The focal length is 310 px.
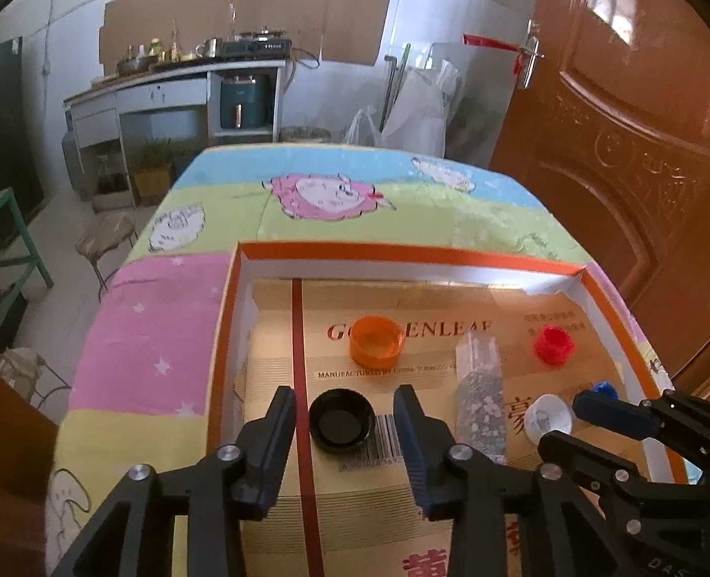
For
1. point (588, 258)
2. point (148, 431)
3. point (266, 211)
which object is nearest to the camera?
point (148, 431)

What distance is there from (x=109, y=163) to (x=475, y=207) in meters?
1.854

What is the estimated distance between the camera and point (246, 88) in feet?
3.942

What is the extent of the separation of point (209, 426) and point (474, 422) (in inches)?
4.50

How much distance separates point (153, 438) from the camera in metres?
0.112

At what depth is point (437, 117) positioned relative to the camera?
3.716 feet

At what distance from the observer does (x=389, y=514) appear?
0.108 m

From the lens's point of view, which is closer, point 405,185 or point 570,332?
point 570,332

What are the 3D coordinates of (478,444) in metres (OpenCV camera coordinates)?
(0.055, 0.068, 0.116)

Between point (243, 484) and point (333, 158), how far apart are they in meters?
0.397

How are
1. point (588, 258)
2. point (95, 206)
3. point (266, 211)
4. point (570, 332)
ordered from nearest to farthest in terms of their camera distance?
point (570, 332)
point (266, 211)
point (588, 258)
point (95, 206)

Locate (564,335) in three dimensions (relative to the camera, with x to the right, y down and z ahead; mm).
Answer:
(154, 31, 185)

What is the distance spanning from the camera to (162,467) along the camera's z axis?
0.103 m

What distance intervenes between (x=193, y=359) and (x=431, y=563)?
0.525 feet

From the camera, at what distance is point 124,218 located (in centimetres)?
85.4

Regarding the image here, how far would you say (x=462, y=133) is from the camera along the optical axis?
52.37 inches

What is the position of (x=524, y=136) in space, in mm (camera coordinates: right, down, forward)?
(498, -460, 728)

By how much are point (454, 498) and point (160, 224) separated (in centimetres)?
29.2

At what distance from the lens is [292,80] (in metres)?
1.458

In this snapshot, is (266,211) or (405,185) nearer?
(266,211)

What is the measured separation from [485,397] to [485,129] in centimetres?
146.7

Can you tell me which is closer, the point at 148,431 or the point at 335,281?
the point at 148,431

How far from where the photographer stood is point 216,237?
231 mm
